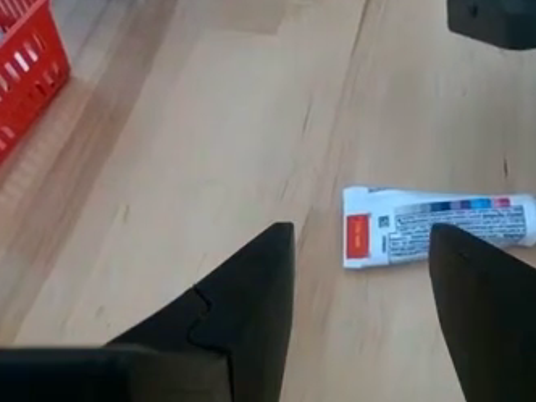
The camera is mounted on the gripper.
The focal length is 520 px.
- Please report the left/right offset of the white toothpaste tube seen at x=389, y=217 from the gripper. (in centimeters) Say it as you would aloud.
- right by two centimetres
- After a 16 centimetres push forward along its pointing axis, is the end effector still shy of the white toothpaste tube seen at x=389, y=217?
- no
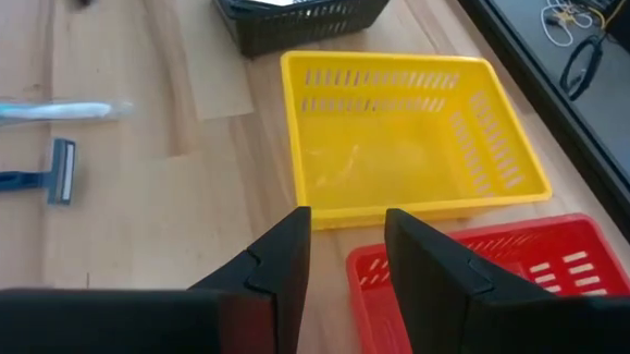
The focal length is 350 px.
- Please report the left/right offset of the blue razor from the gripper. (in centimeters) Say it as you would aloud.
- left by twenty centimetres
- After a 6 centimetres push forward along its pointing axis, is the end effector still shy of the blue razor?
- yes
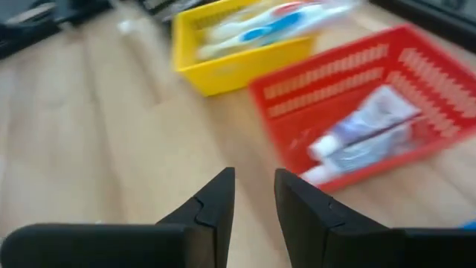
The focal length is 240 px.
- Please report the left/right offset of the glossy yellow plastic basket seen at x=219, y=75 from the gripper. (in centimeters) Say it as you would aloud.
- left by three centimetres
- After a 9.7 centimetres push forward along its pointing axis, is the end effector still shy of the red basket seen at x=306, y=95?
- yes
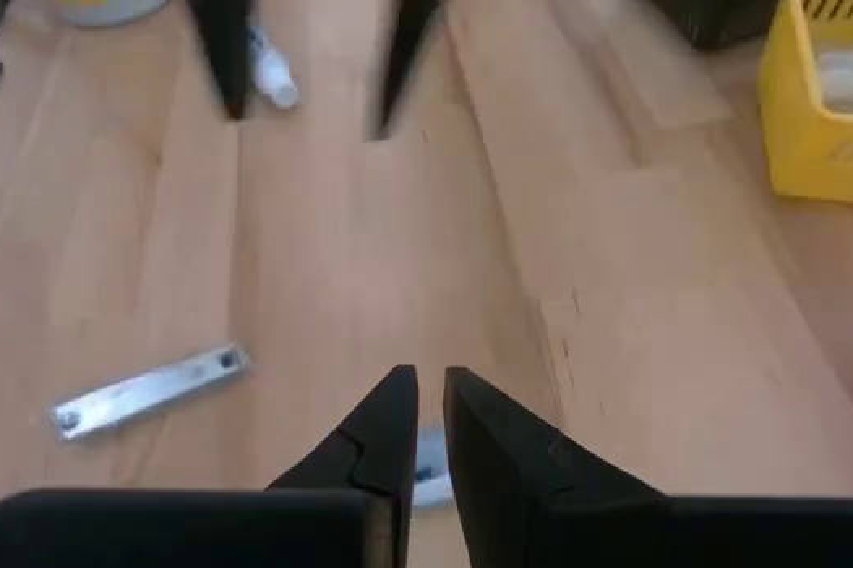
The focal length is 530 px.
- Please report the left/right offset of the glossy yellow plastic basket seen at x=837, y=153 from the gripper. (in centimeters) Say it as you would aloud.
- right by eighteen centimetres
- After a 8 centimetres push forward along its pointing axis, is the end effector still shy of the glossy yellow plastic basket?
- yes
